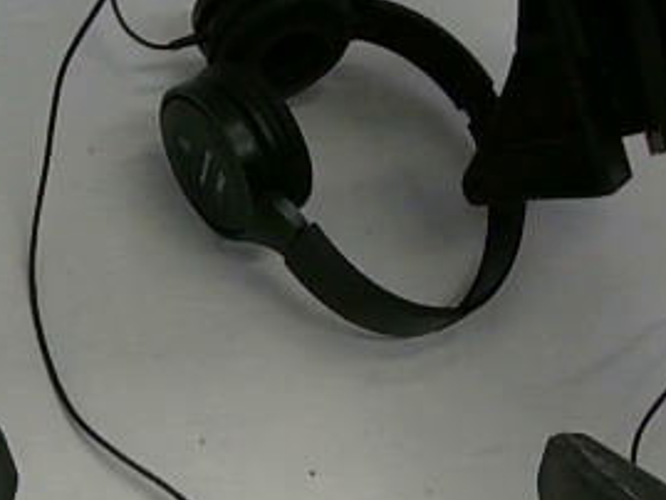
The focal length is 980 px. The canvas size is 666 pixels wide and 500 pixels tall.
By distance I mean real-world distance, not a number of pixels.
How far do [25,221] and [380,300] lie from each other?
5.78 inches

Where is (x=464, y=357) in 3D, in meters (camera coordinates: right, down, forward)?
(0.058, 0.048, 0.432)

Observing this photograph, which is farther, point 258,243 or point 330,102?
point 330,102

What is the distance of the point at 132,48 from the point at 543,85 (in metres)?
0.194

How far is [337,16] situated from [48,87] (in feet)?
0.430

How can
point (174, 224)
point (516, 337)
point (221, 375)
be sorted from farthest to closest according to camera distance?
1. point (516, 337)
2. point (174, 224)
3. point (221, 375)

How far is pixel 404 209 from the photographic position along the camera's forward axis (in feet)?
1.522

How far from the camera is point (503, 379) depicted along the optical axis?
433 mm

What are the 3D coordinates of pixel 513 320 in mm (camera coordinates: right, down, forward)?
(84, 33, 451)

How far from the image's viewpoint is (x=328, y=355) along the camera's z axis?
409mm

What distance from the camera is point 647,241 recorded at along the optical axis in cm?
50.9

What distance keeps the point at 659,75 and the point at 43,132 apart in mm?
249

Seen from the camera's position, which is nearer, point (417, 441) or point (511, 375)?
point (417, 441)

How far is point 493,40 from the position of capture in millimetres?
548

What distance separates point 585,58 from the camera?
36.0 centimetres

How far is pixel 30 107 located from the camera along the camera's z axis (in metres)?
0.423

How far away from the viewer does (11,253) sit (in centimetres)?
38.4
